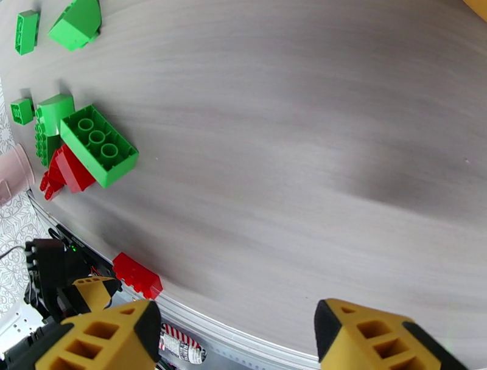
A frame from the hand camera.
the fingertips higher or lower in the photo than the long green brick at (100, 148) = lower
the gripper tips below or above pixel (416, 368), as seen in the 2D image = above
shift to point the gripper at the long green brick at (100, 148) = left by 10.3 centimetres, then up by 3.6 centimetres
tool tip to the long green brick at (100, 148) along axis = 9.9 centimetres
